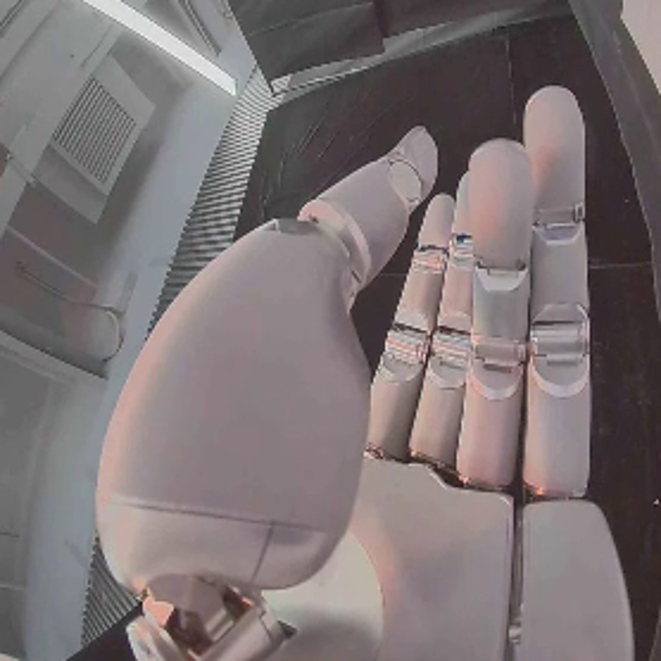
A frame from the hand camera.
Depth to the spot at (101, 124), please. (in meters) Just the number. 1.464
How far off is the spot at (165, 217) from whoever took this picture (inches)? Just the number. 60.8
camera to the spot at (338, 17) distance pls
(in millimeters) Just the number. 1075
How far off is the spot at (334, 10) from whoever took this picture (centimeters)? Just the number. 105.4
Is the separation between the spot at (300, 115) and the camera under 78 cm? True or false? False.
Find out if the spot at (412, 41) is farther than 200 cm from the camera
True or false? False.
